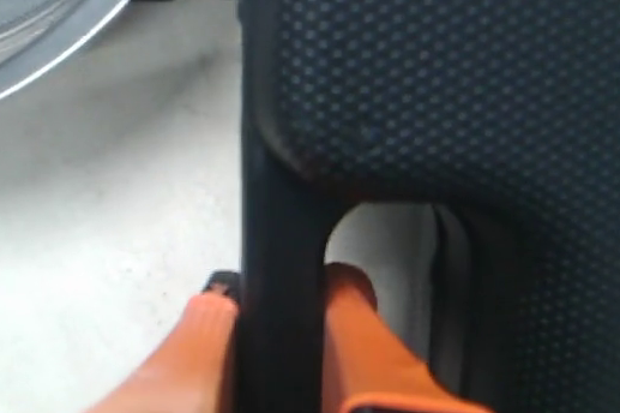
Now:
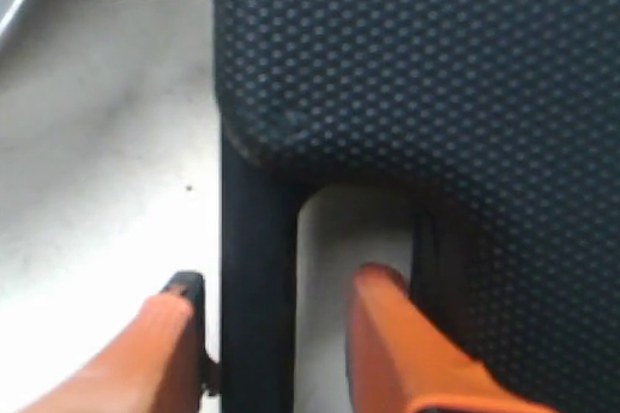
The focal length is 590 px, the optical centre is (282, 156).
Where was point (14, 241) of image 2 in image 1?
[92, 178]
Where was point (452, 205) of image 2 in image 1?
moved
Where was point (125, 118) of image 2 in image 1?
[198, 79]
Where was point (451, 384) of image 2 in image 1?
on the gripper
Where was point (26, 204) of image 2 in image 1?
[106, 146]
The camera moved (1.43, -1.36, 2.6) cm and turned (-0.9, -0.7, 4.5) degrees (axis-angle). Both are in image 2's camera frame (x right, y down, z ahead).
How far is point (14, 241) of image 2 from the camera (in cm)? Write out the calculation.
Same point in image 1: (92, 178)
Lens distortion: small
Without the rotation = (92, 178) rotated by (0.9, 0.7, -4.5) degrees = (102, 183)
Shift in x = 102 - 14 = 88 px
Pixels from centre = 102 - 282 = -180 px
Depth = (focal length × move right - pixels from centre × move ahead) / shift = (590 × 1.43 - (-180) × 2.6) / 88 = (843.7 - (-468)) / 88 = 1311.7 / 88 = 14.9 cm
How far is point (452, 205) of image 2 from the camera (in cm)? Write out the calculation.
Same point in image 1: it moved, so can't triangulate
Estimated depth ≈ 10.2 cm
